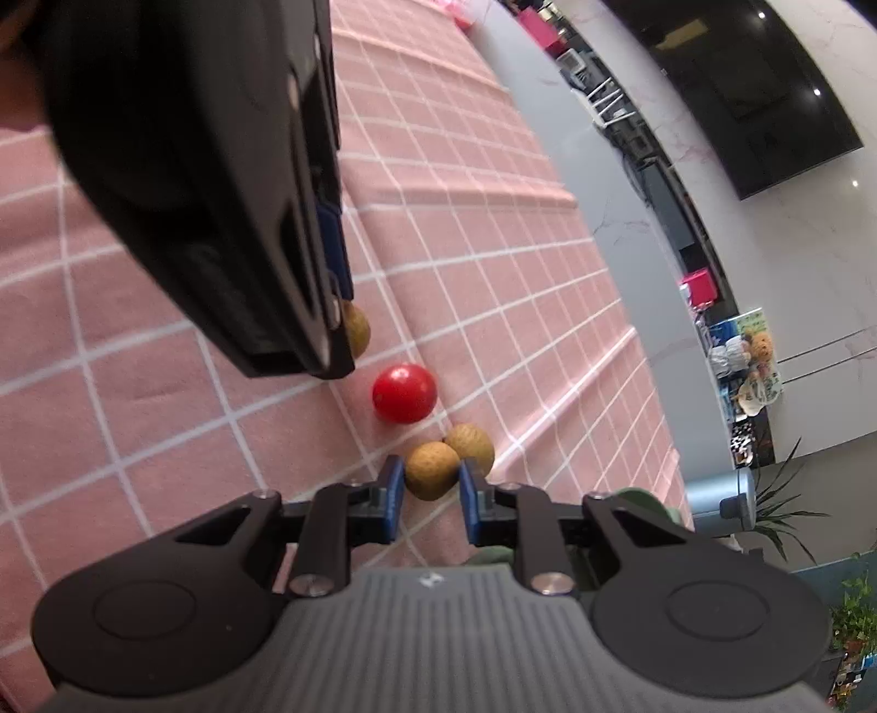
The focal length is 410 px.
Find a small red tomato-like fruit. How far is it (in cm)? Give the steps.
Position in the image: (403, 392)
Edges: (372, 393), (437, 393)
Apparent span = 437 - 372 = 65 px
Physical span ≈ 2.8 cm
Distance = focal length × physical span / apparent span = 410 × 2.8 / 65 = 17.7 cm
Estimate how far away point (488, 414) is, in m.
0.232
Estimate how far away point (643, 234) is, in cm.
137.1
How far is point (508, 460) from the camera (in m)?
0.228
